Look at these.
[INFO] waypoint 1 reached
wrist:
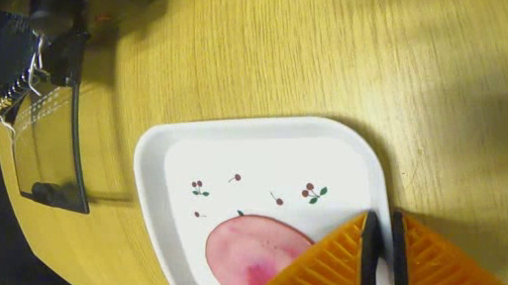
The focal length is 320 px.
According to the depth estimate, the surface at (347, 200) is 145 mm from the camera.
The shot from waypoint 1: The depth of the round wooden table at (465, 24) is 107 mm.
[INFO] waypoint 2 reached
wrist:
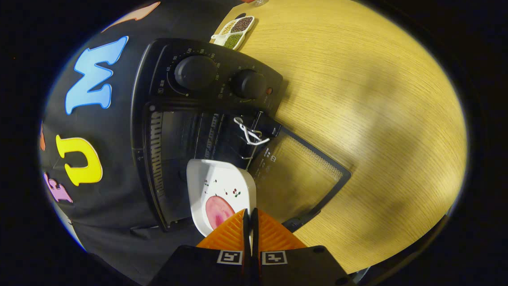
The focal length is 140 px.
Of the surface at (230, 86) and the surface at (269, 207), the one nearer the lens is the surface at (230, 86).
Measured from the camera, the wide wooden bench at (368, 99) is 127 mm away.
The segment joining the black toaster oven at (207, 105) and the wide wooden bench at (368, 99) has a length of 188 mm.
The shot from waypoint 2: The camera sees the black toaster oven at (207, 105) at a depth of 134 mm.
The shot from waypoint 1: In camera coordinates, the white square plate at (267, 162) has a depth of 167 mm.
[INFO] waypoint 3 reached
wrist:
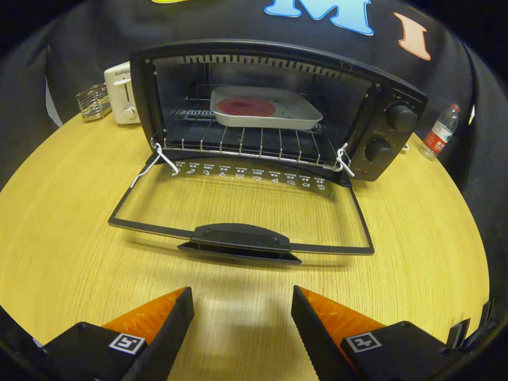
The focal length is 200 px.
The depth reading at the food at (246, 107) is 286 mm.
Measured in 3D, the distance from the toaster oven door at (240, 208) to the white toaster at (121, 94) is 334 mm.
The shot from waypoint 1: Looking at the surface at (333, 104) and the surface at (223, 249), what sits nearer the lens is the surface at (333, 104).
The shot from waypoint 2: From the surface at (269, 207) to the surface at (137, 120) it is 251 mm.
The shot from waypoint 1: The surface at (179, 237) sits 209 mm from the camera.
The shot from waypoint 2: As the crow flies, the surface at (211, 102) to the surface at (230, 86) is 28 mm.
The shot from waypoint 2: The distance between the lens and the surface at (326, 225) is 156 mm.
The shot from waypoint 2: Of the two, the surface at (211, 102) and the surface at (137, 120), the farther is the surface at (211, 102).
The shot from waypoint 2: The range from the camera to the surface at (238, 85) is 137 mm.
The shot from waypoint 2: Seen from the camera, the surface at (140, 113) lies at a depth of 91 mm.
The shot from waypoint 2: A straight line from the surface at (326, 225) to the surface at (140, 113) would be 272 mm long.
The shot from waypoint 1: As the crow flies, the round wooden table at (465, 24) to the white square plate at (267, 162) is 124 mm.
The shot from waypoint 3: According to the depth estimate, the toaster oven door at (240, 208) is 234 mm from the camera.
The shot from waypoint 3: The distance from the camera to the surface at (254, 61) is 161 mm.
